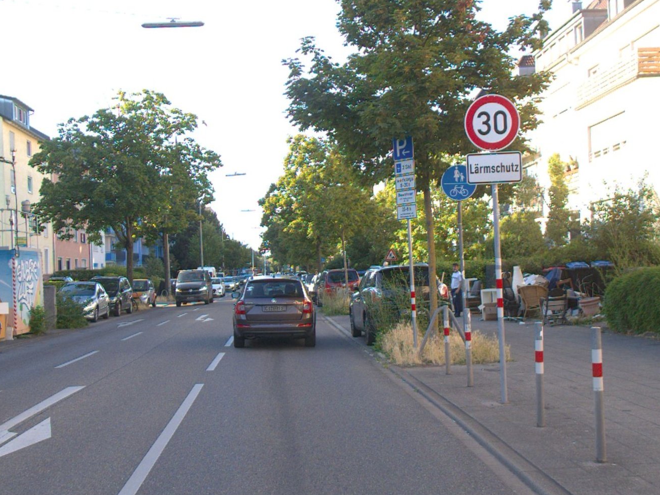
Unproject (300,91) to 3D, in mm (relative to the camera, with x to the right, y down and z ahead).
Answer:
(-519, -2549, 13994)

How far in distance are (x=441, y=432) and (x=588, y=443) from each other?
4.24 ft

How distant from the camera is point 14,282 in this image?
2213 centimetres

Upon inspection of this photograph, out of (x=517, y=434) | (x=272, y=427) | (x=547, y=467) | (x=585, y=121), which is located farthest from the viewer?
(x=585, y=121)

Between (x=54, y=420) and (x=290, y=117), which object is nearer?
(x=54, y=420)

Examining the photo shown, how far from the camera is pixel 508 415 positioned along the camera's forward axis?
26.6 ft

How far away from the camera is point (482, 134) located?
9039mm

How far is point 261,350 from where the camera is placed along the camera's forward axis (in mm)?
16165

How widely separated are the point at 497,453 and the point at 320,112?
29.4 ft

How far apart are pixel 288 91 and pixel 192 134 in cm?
2769

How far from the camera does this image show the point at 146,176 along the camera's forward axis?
1528 inches

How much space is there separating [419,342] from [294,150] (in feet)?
123

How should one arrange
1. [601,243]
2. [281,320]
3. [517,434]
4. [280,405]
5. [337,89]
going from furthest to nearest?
1. [601,243]
2. [281,320]
3. [337,89]
4. [280,405]
5. [517,434]

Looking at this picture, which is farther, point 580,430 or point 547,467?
point 580,430

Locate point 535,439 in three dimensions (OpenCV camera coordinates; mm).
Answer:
(1770, 1578, 7064)

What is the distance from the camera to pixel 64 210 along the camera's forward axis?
126 ft

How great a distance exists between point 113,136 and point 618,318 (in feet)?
91.9

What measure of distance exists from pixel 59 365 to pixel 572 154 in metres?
26.8

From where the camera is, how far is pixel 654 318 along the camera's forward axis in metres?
15.2

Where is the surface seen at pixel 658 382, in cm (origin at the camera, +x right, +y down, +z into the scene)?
(386, 152, 977)

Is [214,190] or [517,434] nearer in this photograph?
[517,434]

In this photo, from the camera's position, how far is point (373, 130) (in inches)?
517

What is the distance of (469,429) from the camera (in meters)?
7.70
